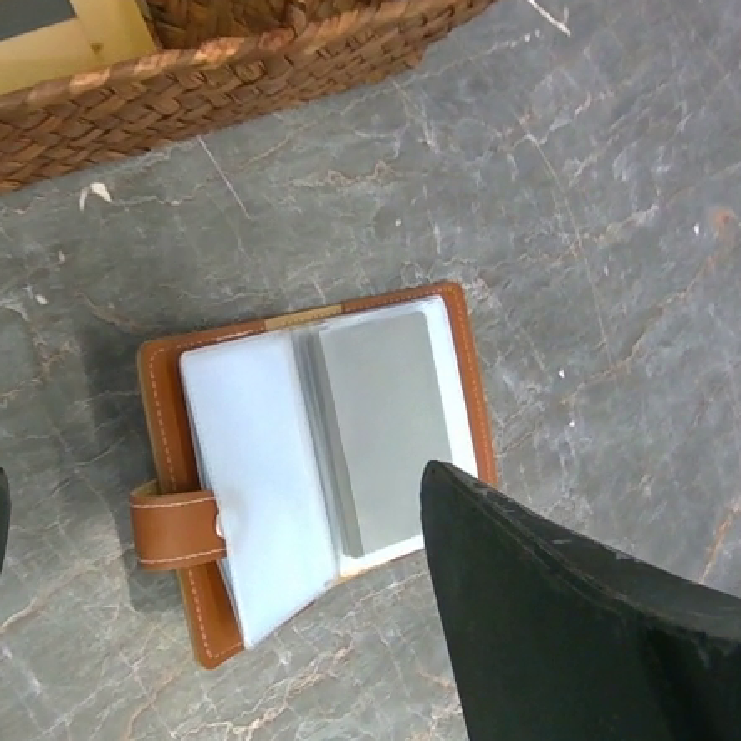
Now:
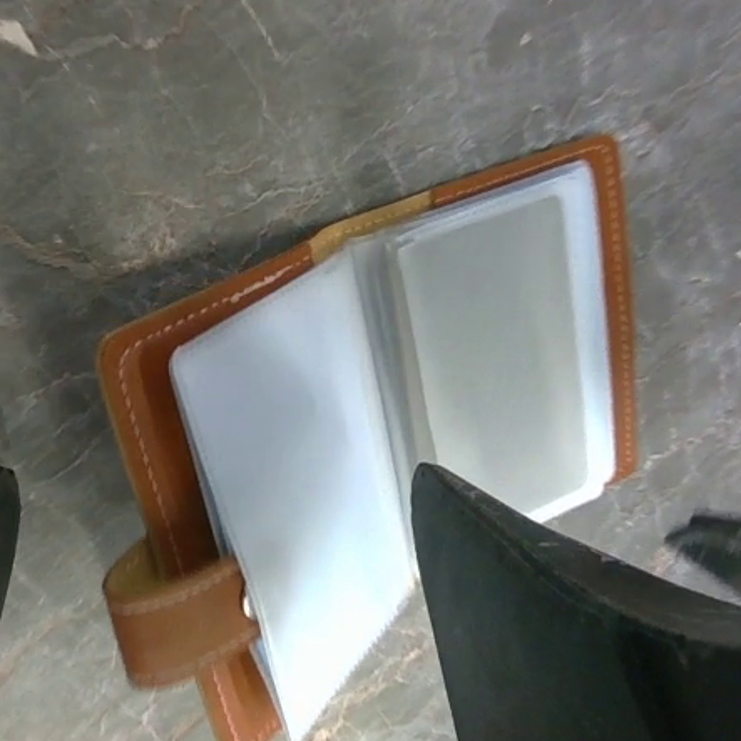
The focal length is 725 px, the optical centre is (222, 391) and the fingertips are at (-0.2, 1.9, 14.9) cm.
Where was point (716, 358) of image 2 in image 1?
[555, 447]
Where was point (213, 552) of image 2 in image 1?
[198, 487]
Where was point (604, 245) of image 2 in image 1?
[458, 350]
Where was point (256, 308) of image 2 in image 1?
[232, 344]
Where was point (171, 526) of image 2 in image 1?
[172, 468]
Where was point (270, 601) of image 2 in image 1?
[233, 529]
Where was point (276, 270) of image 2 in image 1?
[244, 330]
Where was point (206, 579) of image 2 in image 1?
[193, 499]
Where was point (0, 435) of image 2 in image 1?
[61, 425]
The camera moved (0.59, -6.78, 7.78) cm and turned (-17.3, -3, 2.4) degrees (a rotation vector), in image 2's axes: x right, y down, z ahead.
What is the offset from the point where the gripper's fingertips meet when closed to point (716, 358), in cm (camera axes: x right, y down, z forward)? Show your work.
Same point in image 1: (555, 447)
Lens distortion: small
With the camera's turn undone = (555, 447) rotated by (17.3, 3, -2.4) degrees = (609, 208)
Parallax in y = 208 − 358 = -150 px
Pixels from centre = 208 − 391 = -183 px
Depth = (focal length × move down − pixels from centre × move ahead) / parallax = (725 × (-6.78) − (-183) × 7.78) / (-150) = (-4915.5 − (-1423.74)) / (-150) = -3491.76 / (-150) = 23.3 cm
Right of the camera ≈ 16.1 cm
Down from the camera ≈ -1.1 cm
Offset = (right, down, depth) − fingertips = (16.1, -1.1, 23.3) − (-0.2, 1.9, 14.9) = (16.3, -3.0, 8.4) cm
If I closed now, would that point be between the fingertips? no
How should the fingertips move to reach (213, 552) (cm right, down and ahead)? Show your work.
Same point in image 1: (198, 487)
Lens distortion: small
With the camera's turn undone = (198, 487) rotated by (17.3, 3, -2.4) degrees = (236, 266)
Parallax in y = 266 − 552 = -286 px
Pixels from centre = 266 − 391 = -125 px
Depth = (focal length × move down − pixels from centre × move ahead) / parallax = (725 × (-6.78) − (-125) × 7.78) / (-286) = (-4915.5 − (-972.5)) / (-286) = -3943 / (-286) = 13.8 cm
Right of the camera = (x − centre x) × depth / focal length = (213 − 222) × 13.8 / 725 = -0.2 cm
Down from the camera = (y − centre y) × depth / focal length = (552 − 391) × 13.8 / 725 = 3.1 cm
Offset = (right, down, depth) − fingertips = (-0.2, 3.1, 13.8) − (-0.2, 1.9, 14.9) = (0.0, 1.2, -1.1) cm
If I closed now, would that point be between the fingertips? yes
